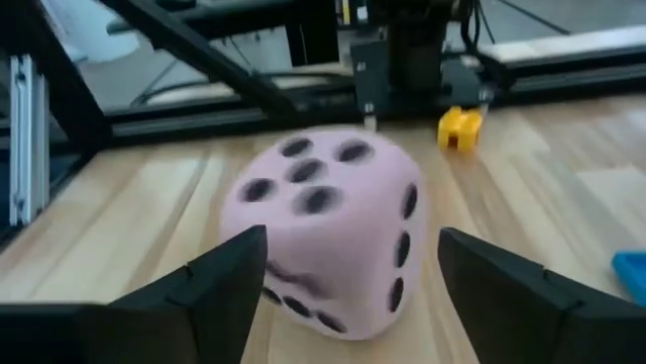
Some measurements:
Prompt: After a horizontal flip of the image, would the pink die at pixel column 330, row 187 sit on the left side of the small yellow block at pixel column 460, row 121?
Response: no

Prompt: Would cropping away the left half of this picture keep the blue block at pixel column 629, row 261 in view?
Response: yes

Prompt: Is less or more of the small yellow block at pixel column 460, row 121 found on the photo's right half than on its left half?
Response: more

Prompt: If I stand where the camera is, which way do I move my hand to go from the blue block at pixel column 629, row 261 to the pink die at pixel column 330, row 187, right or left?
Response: left

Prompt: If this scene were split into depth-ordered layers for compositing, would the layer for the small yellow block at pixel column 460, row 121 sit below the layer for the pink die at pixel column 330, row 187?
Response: yes

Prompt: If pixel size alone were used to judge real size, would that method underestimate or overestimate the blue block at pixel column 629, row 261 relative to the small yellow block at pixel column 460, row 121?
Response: overestimate

